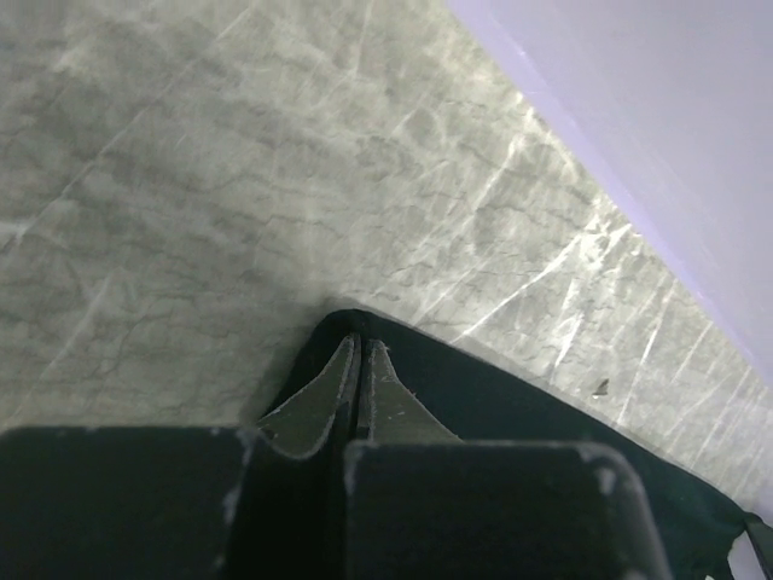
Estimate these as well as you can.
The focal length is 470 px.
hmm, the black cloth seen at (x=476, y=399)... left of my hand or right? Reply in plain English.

Relative to my fingers, the black cloth is on my right.

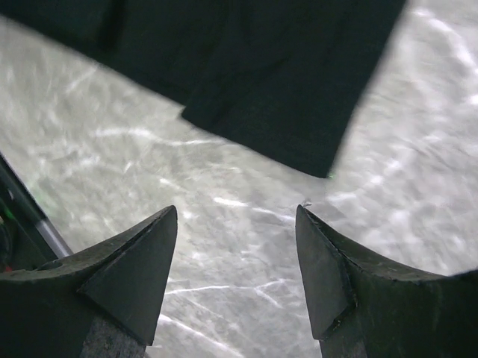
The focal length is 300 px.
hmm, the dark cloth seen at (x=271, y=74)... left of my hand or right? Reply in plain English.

Relative to my fingers, the dark cloth is on my right.

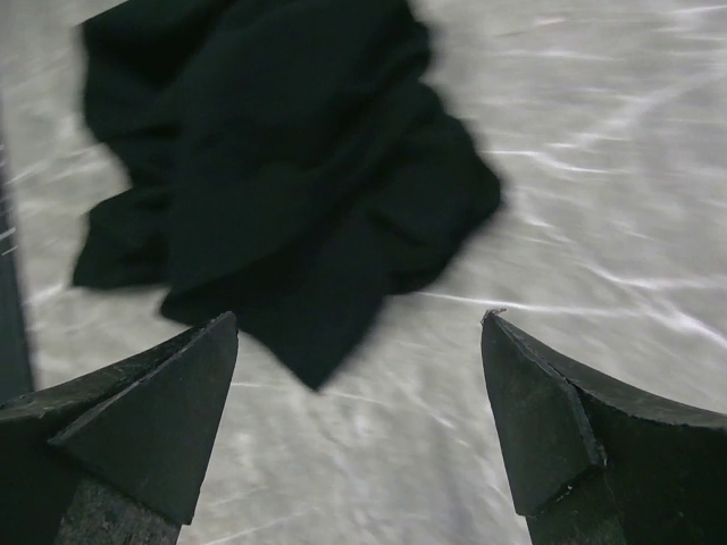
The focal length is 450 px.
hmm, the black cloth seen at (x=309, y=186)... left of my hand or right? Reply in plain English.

Relative to my fingers, the black cloth seen at (x=309, y=186) is on my left.

